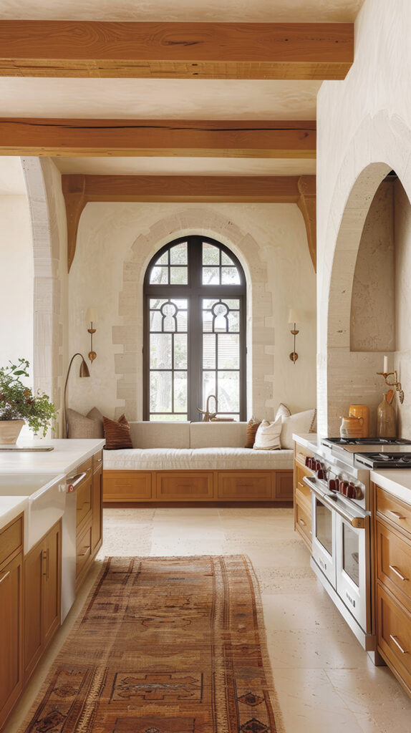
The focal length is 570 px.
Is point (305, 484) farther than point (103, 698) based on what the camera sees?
Yes

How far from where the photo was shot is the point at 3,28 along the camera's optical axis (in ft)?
10.3

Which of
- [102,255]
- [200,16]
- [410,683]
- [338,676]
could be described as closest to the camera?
[410,683]

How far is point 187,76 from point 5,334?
174 inches

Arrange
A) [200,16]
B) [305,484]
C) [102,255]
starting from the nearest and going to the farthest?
[200,16]
[305,484]
[102,255]

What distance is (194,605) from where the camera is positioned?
3.31 metres

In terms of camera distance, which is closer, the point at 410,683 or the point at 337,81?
the point at 410,683

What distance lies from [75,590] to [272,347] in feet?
13.1

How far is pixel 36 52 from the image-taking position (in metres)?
3.15

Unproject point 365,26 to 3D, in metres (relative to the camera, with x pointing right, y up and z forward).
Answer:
(0.84, 1.79, 3.01)

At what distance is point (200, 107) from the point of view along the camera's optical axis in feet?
14.4

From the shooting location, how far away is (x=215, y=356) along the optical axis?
6910 mm

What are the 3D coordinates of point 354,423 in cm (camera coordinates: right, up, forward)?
(97, -37, 373)

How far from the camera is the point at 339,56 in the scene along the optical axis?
10.6 feet

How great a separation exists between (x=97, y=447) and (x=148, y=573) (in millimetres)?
906

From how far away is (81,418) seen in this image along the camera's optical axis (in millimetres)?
6215

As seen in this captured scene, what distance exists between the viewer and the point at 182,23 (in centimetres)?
316

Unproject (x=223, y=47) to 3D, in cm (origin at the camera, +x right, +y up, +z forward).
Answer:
(10, 177, 317)

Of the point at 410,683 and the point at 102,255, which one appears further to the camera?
the point at 102,255

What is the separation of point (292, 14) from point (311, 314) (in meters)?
3.75

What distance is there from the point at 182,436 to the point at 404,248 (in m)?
3.37

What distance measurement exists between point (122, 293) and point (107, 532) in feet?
9.30

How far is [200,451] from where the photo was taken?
5.84 meters
